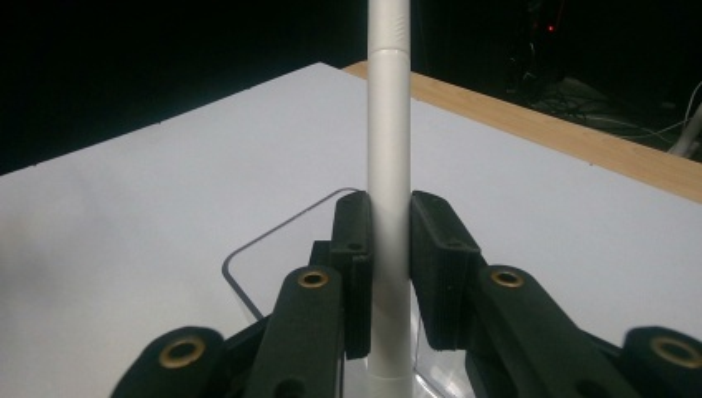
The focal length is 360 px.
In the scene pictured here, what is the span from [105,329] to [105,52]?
401mm

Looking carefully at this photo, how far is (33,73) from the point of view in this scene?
42.4 centimetres

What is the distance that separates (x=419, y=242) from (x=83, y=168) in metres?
0.41

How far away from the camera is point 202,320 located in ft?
0.74

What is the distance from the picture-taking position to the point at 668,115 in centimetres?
147.3

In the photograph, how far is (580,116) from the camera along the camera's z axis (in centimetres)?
172.7

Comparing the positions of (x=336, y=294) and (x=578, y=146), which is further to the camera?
(x=578, y=146)

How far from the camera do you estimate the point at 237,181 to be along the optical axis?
33.9cm

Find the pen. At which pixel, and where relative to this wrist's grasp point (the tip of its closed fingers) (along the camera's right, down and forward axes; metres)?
(389, 166), offset (0.001, -0.015, -0.018)

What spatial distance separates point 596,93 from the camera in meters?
1.76

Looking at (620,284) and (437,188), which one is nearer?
(620,284)

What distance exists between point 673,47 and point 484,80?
68.1 cm

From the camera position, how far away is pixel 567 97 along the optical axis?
1.89m

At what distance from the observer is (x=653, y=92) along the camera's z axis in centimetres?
147.9

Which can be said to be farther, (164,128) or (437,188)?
(164,128)

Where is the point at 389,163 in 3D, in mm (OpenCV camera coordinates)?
(10, -9, 95)

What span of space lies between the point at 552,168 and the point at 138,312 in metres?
0.35

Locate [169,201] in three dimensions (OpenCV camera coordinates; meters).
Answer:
(-0.162, 0.003, 0.322)
